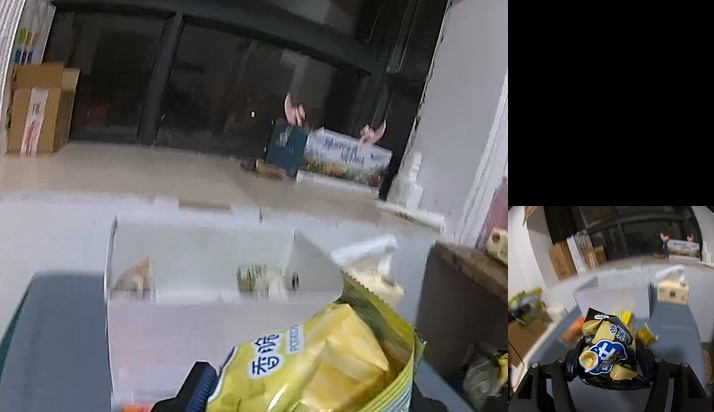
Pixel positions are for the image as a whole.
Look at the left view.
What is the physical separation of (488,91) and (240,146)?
0.776 meters

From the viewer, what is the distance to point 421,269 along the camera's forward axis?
2.567 ft

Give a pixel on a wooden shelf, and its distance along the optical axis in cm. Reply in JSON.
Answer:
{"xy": [499, 283], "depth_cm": 57.3}

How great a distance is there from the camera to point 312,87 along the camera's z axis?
114.7 centimetres

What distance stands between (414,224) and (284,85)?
0.625 m

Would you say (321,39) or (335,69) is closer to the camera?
(321,39)

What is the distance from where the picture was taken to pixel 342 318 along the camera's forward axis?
9.6 cm

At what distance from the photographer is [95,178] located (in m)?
0.579

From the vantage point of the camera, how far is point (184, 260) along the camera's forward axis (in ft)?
1.614

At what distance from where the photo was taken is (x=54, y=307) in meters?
0.403

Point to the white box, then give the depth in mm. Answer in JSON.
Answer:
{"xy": [173, 334], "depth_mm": 289}

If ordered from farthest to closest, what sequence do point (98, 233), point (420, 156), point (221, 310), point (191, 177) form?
1. point (420, 156)
2. point (191, 177)
3. point (98, 233)
4. point (221, 310)

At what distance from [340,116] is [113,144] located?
779 mm

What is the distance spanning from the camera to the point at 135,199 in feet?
1.680

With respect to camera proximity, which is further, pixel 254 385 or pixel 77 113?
pixel 77 113

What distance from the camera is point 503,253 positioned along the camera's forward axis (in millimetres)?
707

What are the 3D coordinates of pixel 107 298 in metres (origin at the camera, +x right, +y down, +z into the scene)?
(-0.124, 0.071, 0.261)

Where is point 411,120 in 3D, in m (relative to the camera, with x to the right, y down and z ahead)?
(0.505, -0.305, 1.038)
